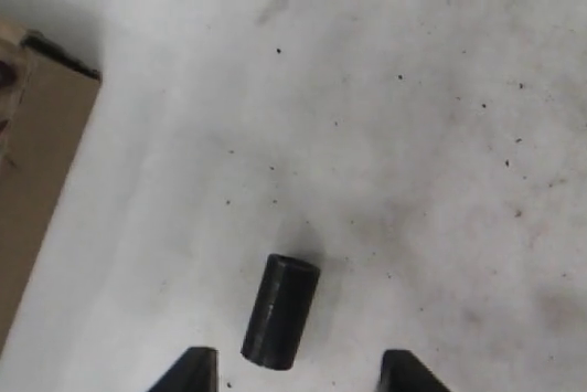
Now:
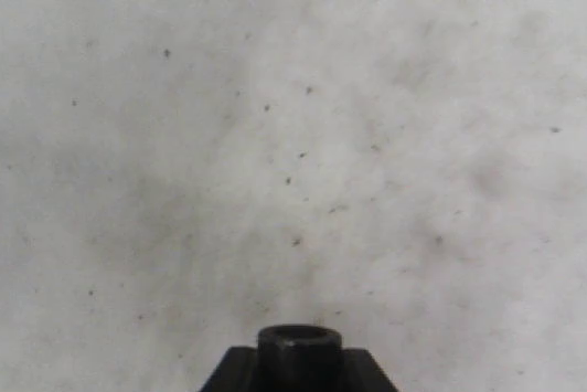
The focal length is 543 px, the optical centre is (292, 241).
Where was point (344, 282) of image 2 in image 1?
[563, 245]
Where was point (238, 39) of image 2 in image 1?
[456, 55]
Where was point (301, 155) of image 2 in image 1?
[516, 140]
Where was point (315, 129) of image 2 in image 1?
[527, 117]
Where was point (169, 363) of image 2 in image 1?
[413, 313]
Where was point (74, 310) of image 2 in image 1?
[343, 272]
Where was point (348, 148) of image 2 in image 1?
[560, 129]
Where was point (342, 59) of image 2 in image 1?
[550, 53]
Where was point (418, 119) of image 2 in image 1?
out of view
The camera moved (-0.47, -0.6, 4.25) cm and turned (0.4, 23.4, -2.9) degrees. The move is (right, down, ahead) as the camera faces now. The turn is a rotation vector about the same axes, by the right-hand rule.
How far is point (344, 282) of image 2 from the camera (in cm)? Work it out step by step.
In image 1: (563, 245)
Lens distortion: small
With the camera's turn undone = (563, 245) rotated by (-0.4, -23.4, 2.9) degrees = (321, 255)
Shift in y = 255 - 282 = -27 px
Pixels from centre = 255 - 241 = 14 px
Depth = (focal length × move down - pixels from centre × move ahead) / shift = (543 × (-0.6) - 14 × 4.25) / (-27) = (-325.8 - 59.5) / (-27) = -385.3 / (-27) = 14.3 cm
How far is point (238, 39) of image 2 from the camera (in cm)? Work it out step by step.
In image 1: (456, 55)
Lens distortion: small
With the camera's turn undone = (456, 55) rotated by (-0.4, -23.4, 2.9) degrees = (238, 69)
Shift in y = 69 - 39 = 30 px
Pixels from centre = 69 - 241 = -172 px
Depth = (focal length × move down - pixels from centre × move ahead) / shift = (543 × (-0.6) - (-172) × 4.25) / 30 = (-325.8 - (-731)) / 30 = 405.2 / 30 = 13.5 cm
